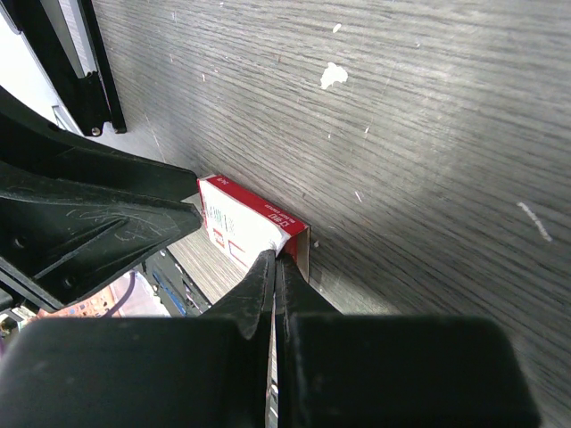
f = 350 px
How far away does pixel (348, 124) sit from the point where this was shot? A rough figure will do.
11 cm
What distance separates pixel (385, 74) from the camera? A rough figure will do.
9 cm
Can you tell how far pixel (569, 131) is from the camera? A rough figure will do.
6 cm
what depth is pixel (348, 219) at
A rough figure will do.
12 cm
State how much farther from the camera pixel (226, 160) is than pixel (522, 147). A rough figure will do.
10 cm
